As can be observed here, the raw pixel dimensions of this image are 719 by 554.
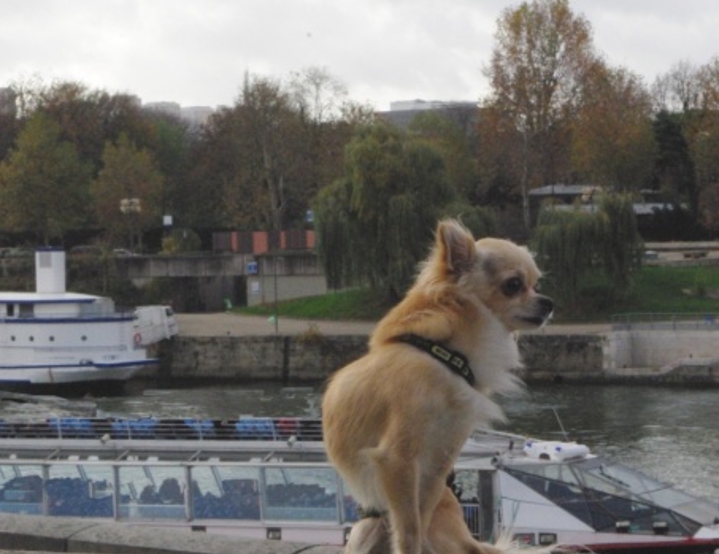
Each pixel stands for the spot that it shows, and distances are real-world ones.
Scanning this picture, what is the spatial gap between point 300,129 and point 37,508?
60.0 meters

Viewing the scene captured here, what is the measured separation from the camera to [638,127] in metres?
75.0

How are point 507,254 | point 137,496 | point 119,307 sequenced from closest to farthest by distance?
point 507,254 → point 137,496 → point 119,307

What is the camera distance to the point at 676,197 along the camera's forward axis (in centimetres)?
7895

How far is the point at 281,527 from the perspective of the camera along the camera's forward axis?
19.9m

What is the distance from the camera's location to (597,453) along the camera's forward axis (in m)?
32.3

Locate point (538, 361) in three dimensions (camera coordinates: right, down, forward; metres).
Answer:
(5.83, 2.74, 49.66)

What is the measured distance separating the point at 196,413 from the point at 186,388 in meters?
9.51

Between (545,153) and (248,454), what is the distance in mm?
55389

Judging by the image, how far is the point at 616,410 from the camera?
40.9m

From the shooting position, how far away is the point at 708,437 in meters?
34.8

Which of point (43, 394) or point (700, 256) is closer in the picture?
point (43, 394)

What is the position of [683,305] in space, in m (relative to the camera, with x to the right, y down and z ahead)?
(12.20, 1.07, 57.38)

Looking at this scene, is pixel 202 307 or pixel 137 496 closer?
pixel 137 496

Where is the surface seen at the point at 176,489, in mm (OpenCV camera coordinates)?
(-2414, 2814, 20301)

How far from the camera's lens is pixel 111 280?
70.1 metres

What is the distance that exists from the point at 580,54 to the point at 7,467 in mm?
55804

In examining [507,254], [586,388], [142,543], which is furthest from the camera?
[586,388]

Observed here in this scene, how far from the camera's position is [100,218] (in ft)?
256

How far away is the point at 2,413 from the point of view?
1627 inches

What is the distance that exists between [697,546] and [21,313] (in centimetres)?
3429

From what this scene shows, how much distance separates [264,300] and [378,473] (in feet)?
211
